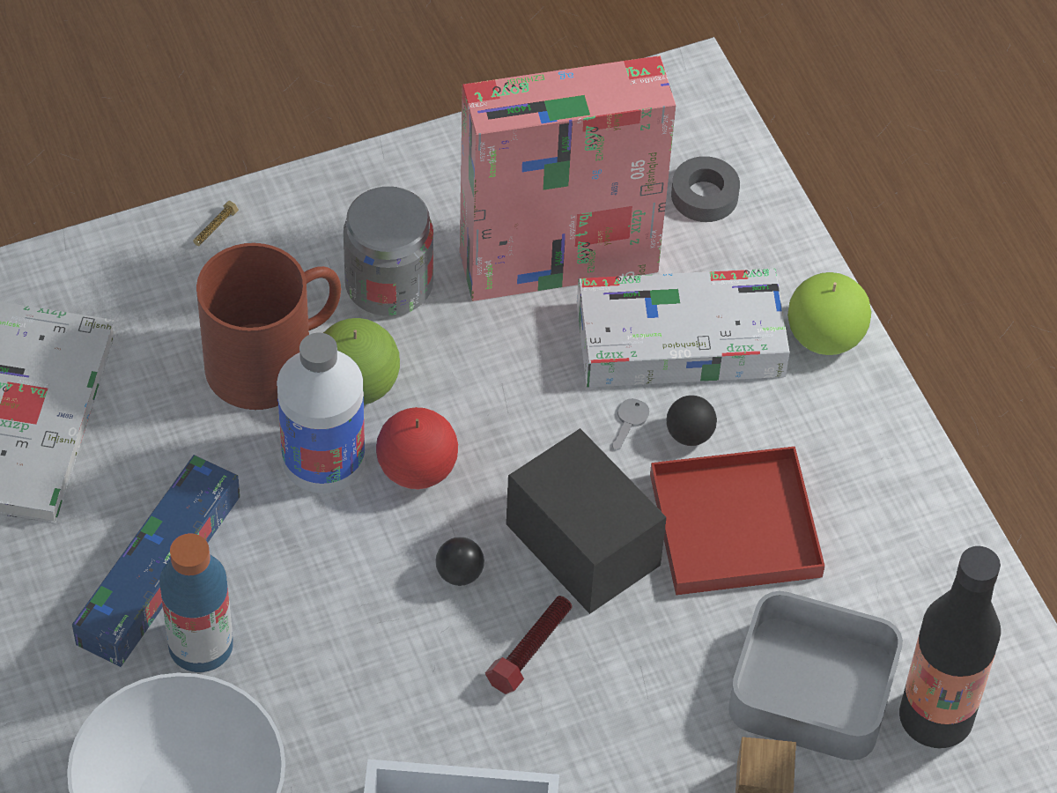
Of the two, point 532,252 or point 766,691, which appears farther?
point 532,252

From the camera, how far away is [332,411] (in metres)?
2.43

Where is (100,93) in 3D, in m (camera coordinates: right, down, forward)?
(-0.542, -0.384, 3.834)

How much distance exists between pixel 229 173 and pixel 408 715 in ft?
4.88

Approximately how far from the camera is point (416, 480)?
2.49 metres

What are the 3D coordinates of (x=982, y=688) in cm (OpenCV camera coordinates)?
(35.2, 22.7, 234.7)

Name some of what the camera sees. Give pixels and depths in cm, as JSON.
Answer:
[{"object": "box", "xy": [585, 520], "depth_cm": 242.7}]

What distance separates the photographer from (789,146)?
3.82 meters

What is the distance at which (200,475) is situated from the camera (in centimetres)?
249.0

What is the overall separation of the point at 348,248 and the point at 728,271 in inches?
13.00

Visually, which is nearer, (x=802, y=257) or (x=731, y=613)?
(x=731, y=613)

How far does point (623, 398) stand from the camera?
101.89 inches

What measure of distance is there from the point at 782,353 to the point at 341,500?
0.40m

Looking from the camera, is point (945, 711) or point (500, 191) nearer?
point (945, 711)

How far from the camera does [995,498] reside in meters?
3.52

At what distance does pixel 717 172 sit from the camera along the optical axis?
8.890 feet

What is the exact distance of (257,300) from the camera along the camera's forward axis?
259.0 cm

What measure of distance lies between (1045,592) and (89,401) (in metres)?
1.33
